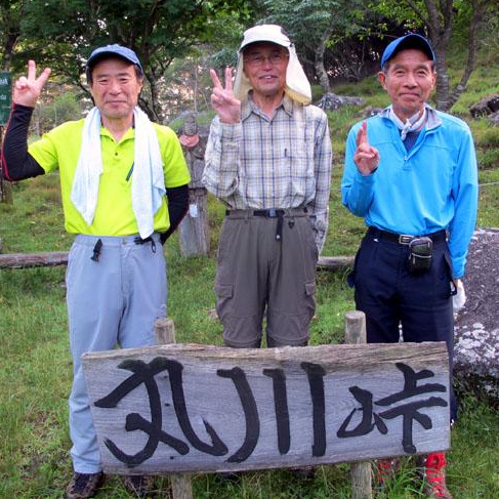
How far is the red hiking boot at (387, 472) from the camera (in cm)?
266.4
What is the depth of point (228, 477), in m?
2.736
